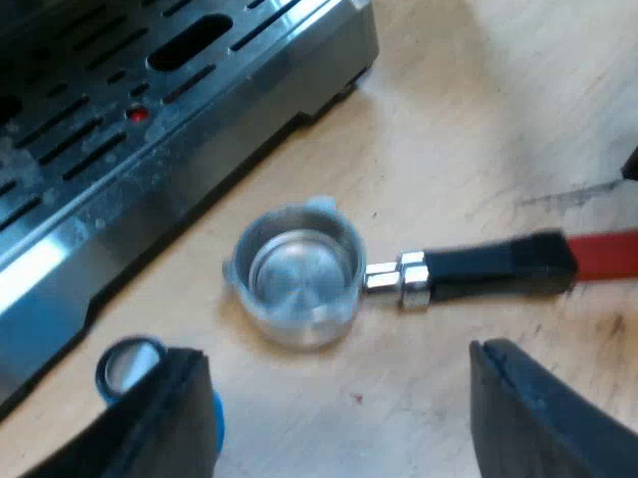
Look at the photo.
[request] Does the table @ <483, 115> lie farther from the camera than the spot at <82, 241>? True or false?
[reply] True.
[request] Length of the straight line joining the table @ <483, 115> and the machine @ <145, 106> (cm)? Leave out the unit.
[reply] 20.5
[request] What distance is the spot at <275, 360> from the camera at (cm)? Leave out the unit.
[reply] 29.0
[request] Give me the range from the camera to the machine @ <145, 106>. Answer in cm. Leave out the unit.
[reply] 30.3
[request] How far is the spot at <587, 51> from me, looking through this camera (cm)? Leave out the unit.
[reply] 43.0
[request] Say how far the spot at <446, 90> is from the spot at <369, 21>. Answer in cm. Leave out the unit.
[reply] 6.8
[request] Checking: how far is the spot at <311, 35> from my camera right now (cm)? Leave out the unit.
[reply] 34.1
